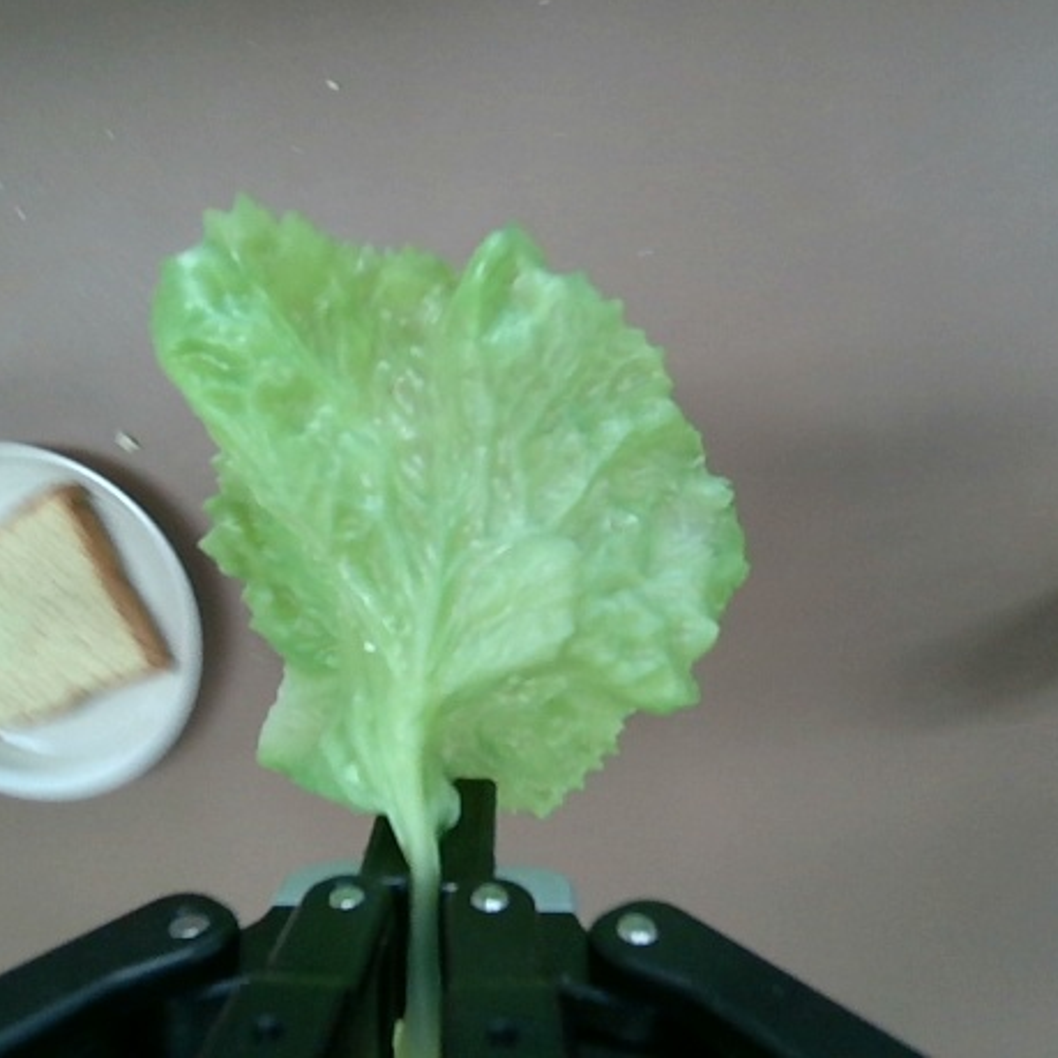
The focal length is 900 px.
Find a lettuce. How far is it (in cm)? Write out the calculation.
Pixel: (475, 522)
Edges: (270, 643), (735, 519)
Apparent size = sqrt((735 - 270)**2 + (643 - 519)**2) = 481 px
Physical size ~ 9.0 cm
Depth = focal length * physical size / apparent size = 900 * 9.0 / 481 = 16.8 cm
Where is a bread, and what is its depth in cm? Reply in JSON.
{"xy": [19, 621], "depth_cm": 47.7}
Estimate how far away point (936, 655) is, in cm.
46.5
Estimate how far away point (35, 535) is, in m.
0.464
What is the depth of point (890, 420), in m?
0.445
